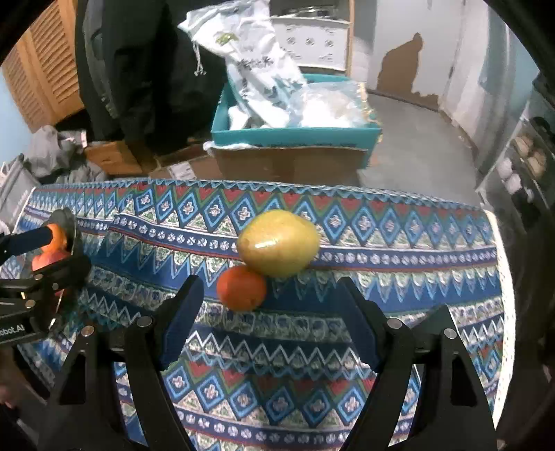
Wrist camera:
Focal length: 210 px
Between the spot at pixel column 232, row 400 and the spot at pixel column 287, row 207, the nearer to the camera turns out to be the spot at pixel column 232, row 400.
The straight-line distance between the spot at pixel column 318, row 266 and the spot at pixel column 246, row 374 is 141 millimetres.
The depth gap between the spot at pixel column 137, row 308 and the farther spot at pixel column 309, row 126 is 203 millimetres.
